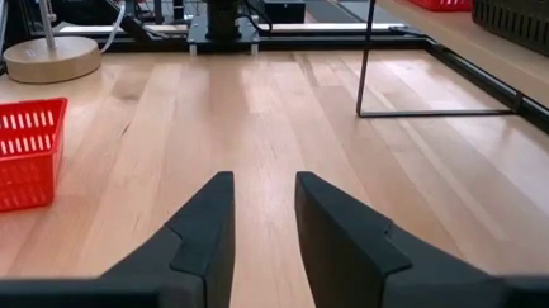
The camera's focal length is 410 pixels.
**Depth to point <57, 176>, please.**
Roughly 14.4 inches.

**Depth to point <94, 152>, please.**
Roughly 16.7 inches.

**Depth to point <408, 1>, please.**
Roughly 16.7 inches.

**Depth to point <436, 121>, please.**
Roughly 20.9 inches.

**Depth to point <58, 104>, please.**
Roughly 15.1 inches.

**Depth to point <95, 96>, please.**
Roughly 21.3 inches.

